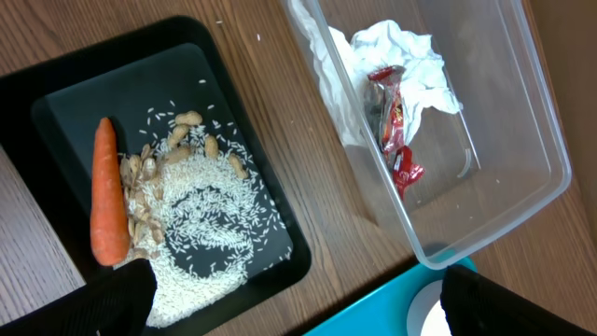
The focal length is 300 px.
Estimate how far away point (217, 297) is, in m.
0.319
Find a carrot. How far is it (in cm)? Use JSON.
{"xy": [110, 239], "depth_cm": 26.9}
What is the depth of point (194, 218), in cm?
31.0
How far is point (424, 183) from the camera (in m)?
0.376
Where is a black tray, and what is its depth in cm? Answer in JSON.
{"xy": [57, 177], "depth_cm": 27.7}
